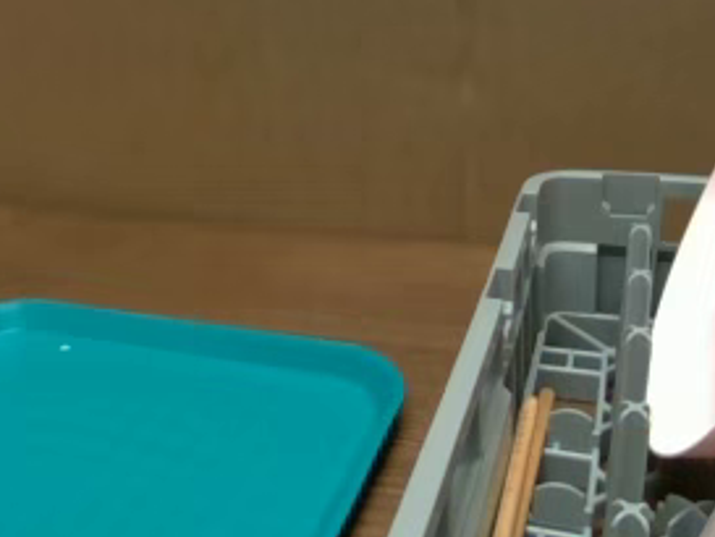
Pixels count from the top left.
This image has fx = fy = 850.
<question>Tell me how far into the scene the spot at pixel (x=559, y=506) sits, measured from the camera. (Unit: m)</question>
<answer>0.340</answer>
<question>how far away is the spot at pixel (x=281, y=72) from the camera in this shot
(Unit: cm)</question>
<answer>62.9</answer>
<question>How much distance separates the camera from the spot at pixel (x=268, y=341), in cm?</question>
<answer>49.0</answer>
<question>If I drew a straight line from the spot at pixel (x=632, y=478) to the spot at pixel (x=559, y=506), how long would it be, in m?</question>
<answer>0.056</answer>
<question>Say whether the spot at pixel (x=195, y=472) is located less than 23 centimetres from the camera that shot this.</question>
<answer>Nope</answer>
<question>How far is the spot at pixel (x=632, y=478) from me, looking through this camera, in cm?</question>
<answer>29.1</answer>
